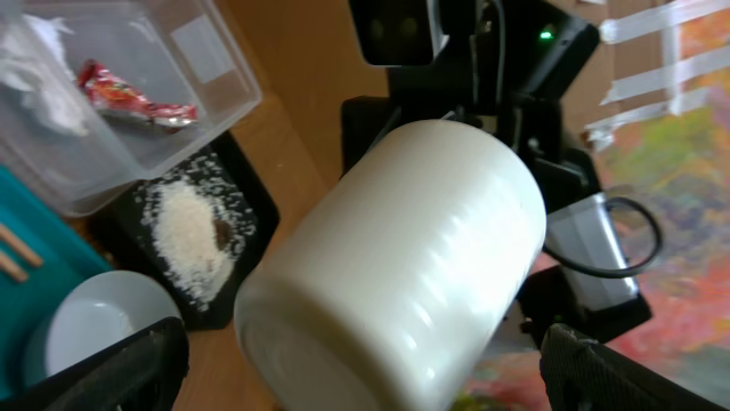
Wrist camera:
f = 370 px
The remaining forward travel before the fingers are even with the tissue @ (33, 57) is 25 cm.
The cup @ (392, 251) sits 2 cm from the gripper's fingertips.
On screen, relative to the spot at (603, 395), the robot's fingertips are higher.
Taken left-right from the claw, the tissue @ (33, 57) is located 27 cm to the left.
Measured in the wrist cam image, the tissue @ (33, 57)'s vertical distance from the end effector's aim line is 5 cm up.
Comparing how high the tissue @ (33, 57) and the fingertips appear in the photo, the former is higher.
